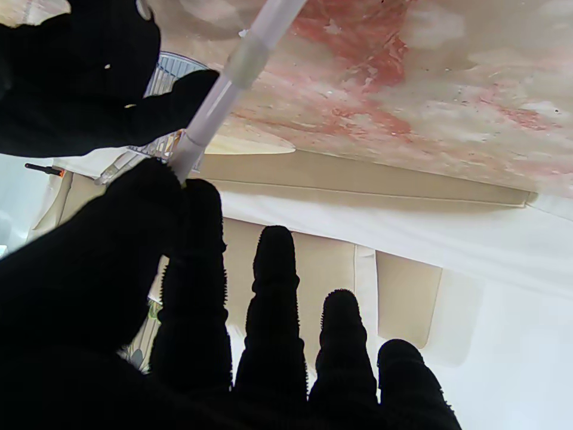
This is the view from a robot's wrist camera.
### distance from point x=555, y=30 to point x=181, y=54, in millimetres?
approx. 274 mm

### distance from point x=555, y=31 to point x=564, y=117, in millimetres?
approx. 105 mm

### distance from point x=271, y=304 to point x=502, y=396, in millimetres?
approx. 432 mm

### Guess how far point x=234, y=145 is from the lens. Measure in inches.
approx. 27 in

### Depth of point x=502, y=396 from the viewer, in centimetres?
approx. 42 cm

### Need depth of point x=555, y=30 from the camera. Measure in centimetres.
approx. 16 cm

